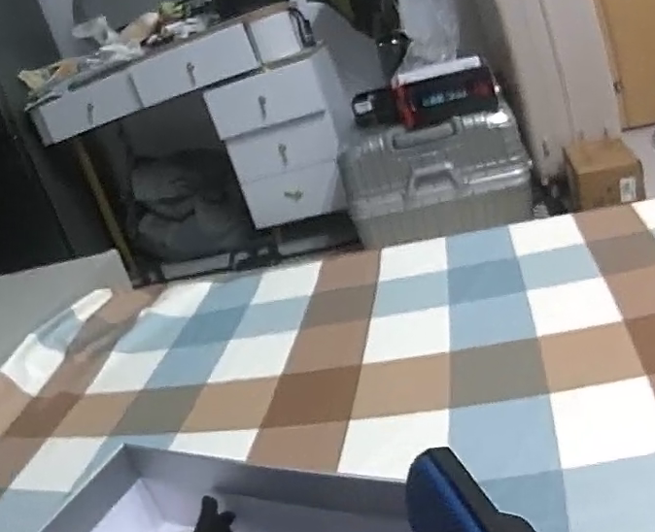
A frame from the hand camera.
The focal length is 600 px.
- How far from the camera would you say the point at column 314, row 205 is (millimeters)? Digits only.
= 1825
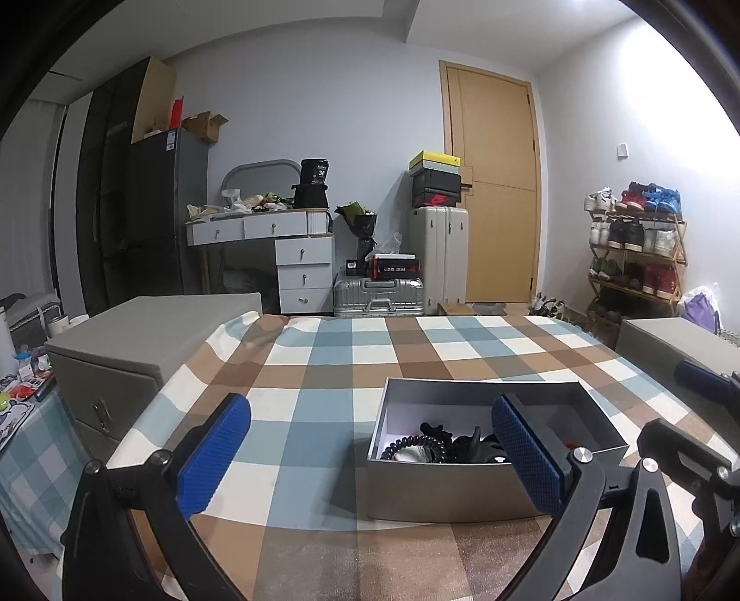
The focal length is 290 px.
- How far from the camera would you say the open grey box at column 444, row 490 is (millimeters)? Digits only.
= 142
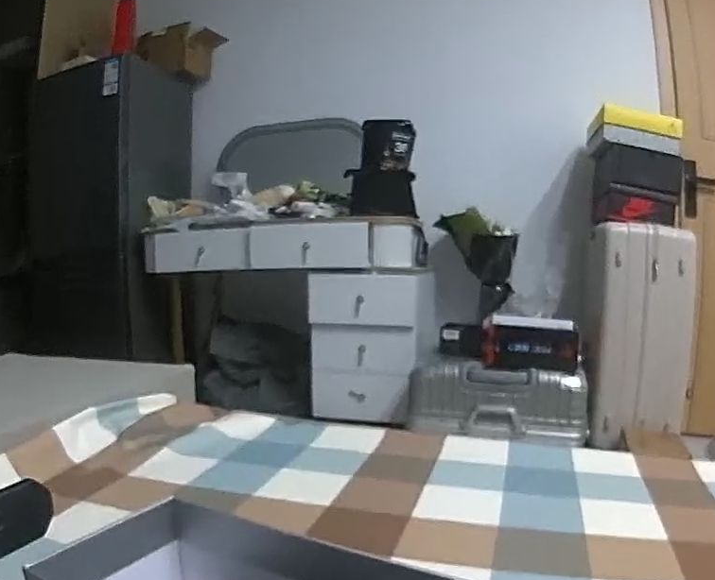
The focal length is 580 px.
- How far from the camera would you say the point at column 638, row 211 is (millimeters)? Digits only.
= 1612
